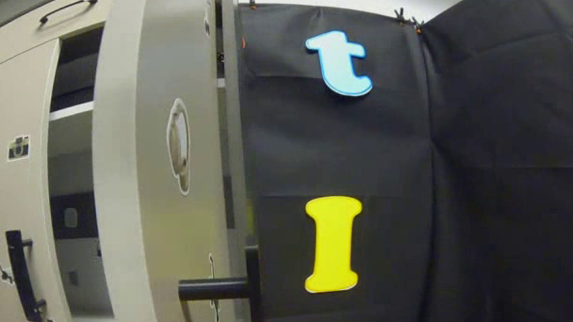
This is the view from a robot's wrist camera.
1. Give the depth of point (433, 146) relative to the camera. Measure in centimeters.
87.1 centimeters
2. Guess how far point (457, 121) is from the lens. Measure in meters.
0.777 meters
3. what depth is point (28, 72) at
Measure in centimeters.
30.7 centimeters
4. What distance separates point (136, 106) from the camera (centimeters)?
10.6 centimeters
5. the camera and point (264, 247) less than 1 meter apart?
yes
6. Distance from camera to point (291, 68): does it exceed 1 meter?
no
